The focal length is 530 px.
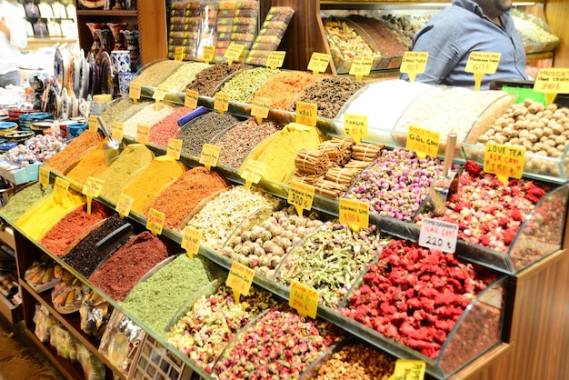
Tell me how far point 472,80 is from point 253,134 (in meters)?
1.22

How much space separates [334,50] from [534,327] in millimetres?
2125

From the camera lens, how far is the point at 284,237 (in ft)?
6.55

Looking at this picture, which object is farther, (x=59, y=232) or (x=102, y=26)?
(x=102, y=26)

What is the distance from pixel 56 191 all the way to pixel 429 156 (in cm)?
216

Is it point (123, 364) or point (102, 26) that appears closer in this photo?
point (123, 364)

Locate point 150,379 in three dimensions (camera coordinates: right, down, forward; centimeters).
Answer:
(-55, 77, 216)

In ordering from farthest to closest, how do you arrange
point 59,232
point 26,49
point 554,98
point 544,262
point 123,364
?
1. point 26,49
2. point 59,232
3. point 123,364
4. point 554,98
5. point 544,262

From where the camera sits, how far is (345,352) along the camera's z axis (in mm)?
1616

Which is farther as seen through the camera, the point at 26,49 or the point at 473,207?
the point at 26,49

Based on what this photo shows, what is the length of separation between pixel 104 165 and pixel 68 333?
3.13ft

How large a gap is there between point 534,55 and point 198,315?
15.1 ft

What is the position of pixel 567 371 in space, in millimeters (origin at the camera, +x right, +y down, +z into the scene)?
(973, 623, 1819)

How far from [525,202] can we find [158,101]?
239 cm

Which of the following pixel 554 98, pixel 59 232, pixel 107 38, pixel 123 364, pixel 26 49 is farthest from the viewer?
pixel 26 49

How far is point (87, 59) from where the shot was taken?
14.0 feet

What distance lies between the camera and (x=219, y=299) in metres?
2.02

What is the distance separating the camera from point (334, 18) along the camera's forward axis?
3.65 m

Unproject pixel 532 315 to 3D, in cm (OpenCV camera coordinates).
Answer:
(73, 37, 155)

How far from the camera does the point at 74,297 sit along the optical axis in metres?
2.81

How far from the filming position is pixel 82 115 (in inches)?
165

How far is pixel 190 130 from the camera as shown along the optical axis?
2.81 metres

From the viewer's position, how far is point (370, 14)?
3.94m
